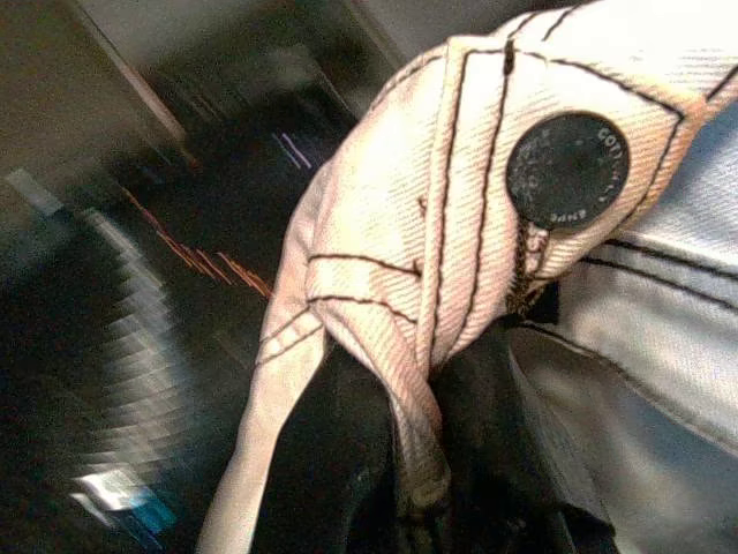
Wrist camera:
depth of point 364,252
Round it. Spell it out. -> seven centimetres
depth of point 343,309
Round it. Spell it out. -> seven centimetres
depth of point 536,249
Round it. Spell it out. -> seven centimetres
depth of point 594,144
Round it. Spell it out. -> six centimetres
depth of point 630,353
Round it. Spell it out. -> nine centimetres
depth of point 552,182
Round it. Spell it out. -> six centimetres
Can you tell how far point 413,263 is from the camera? Round it. Spell it out. -> seven centimetres
How much is the distance from point 364,252 to point 343,309? Round it. Spell it out. -> one centimetre
